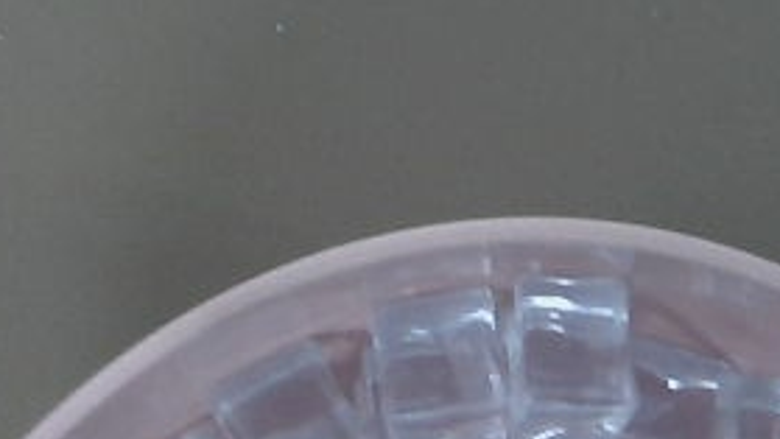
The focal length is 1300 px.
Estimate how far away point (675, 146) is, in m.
0.294
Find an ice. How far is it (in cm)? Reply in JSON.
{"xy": [571, 320], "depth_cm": 21.8}
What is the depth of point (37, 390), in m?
0.271
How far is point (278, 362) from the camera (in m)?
0.226
